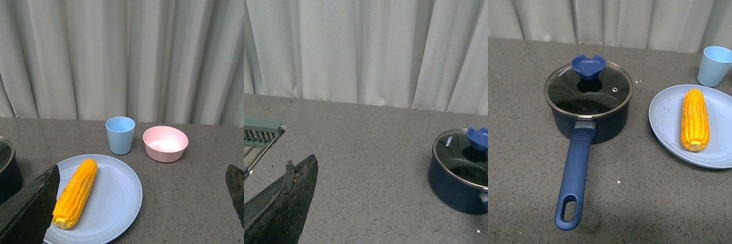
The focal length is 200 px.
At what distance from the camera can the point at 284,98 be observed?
2.533 feet

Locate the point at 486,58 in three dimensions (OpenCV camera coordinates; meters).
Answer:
(0.364, -0.192, 0.585)

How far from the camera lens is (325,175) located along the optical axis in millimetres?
460

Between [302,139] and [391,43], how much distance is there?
38.4 cm

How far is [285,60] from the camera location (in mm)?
706

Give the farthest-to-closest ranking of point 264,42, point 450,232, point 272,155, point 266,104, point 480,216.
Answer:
1. point 266,104
2. point 264,42
3. point 272,155
4. point 480,216
5. point 450,232

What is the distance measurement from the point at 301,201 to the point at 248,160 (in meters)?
0.60

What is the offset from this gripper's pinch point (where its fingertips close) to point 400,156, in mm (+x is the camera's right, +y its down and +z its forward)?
(70, 68, 415)

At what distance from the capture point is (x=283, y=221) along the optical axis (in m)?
0.07

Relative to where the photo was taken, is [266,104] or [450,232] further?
[266,104]

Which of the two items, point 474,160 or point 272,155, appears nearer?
point 474,160

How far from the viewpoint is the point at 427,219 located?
0.37 meters

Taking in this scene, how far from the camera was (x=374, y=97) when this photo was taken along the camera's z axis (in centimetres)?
73.2

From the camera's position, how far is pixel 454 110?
27.84 inches

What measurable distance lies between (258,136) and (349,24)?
0.44 metres

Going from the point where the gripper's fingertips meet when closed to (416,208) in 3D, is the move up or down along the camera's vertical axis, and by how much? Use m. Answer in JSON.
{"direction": "down", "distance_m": 0.150}

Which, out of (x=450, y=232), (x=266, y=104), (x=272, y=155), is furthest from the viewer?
(x=266, y=104)

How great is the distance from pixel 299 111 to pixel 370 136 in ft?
0.89

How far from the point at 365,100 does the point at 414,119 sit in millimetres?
195

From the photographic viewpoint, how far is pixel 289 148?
21.37 inches

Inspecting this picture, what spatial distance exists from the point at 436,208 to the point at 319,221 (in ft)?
0.74

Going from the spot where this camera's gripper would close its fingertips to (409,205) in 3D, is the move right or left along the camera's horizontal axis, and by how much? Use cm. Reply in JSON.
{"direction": "right", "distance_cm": 6.8}

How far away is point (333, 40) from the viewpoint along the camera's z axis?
639 mm

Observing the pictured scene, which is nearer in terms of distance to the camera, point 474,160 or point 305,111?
point 474,160

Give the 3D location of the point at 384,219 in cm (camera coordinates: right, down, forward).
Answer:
(3.4, 18.1, 37.0)

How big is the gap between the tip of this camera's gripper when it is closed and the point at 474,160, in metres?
0.34

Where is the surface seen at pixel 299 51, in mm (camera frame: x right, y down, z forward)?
(-218, -231, 690)
